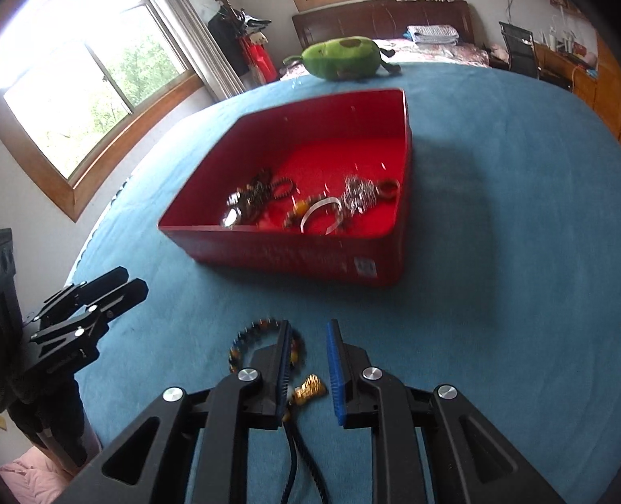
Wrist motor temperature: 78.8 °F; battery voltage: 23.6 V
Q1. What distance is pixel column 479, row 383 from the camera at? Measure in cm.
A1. 12.6 cm.

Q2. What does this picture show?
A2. A robot's black gripper is over a blue-covered surface with a beaded bracelet, a gold-colored ornament on a dark cord and a red box of jewelry.

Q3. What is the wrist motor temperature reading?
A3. 78.8 °F

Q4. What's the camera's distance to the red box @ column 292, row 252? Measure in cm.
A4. 18.4 cm.

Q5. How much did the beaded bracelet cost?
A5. The photo can't tell that.

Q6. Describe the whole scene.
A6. A red open box holding bracelets and other jewelry sits on a blue-covered surface, with a beaded bracelet and a gold-colored piece on a dark cord in front of it. Black gripper jaws reach in from the bottom, and another black gripper is at the left. Behind are a green stuffed-looking object, a bed with a dark wooden headboard, a desk with a chair, and a window with greenery outside.

